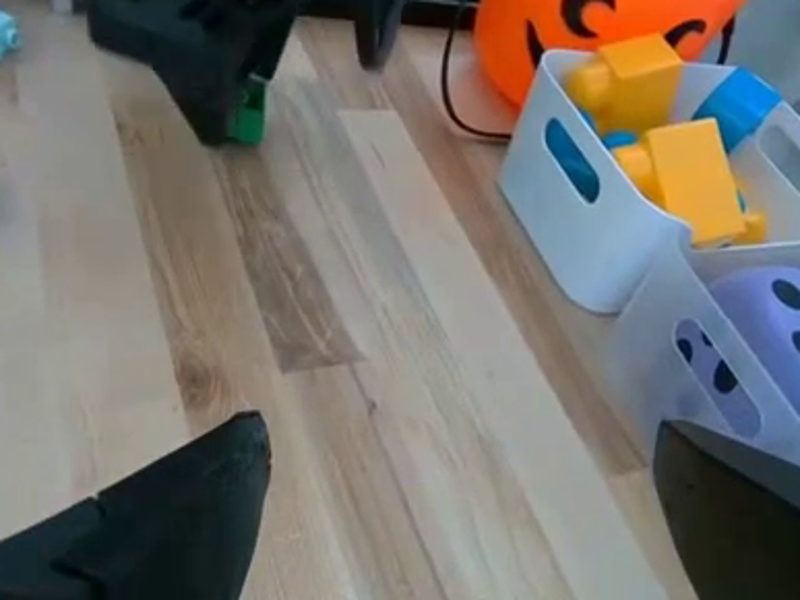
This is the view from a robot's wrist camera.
Sideways direction to move the gripper away from the yellow block seen at [619, 85]?
Left

Which vertical direction in the frame moves the gripper toward the yellow block seen at [619, 85]?
Up

